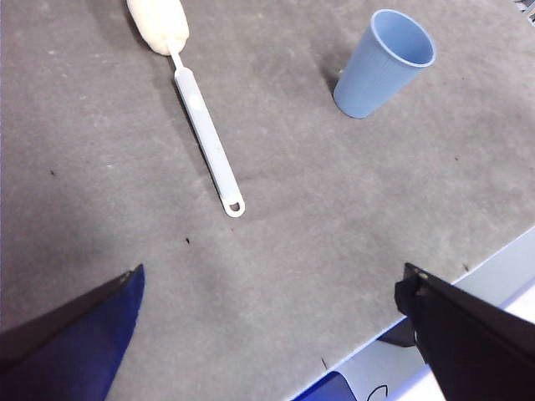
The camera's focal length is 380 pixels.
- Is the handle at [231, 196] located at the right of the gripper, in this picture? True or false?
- False
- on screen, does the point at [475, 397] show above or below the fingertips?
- Below
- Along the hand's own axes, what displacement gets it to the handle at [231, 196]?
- Left: 40 mm / down: 50 mm / forward: 223 mm
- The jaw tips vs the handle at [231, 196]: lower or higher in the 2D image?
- Lower
